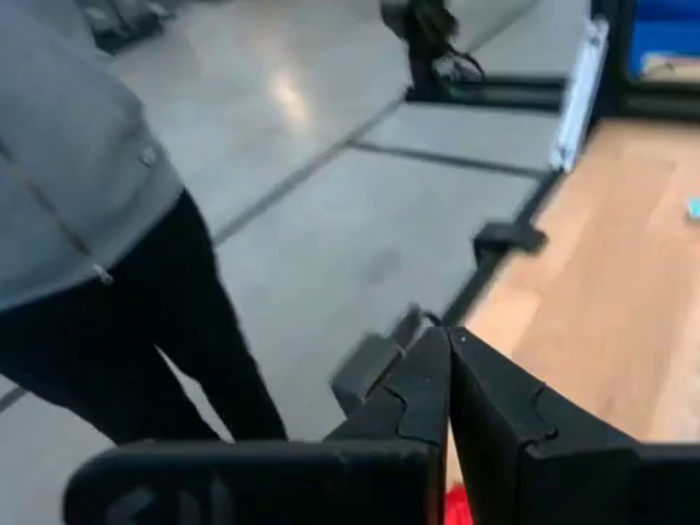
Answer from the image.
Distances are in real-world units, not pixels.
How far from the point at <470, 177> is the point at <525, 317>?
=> 1.74 metres.
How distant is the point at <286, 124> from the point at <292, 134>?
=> 0.18 metres.
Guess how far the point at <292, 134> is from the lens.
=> 2.82 metres.
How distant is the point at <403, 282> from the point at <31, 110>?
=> 1.24 metres.
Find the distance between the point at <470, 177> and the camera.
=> 1.98 metres.
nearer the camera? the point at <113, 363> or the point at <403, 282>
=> The point at <113, 363>.
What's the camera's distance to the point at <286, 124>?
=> 2.96 metres.
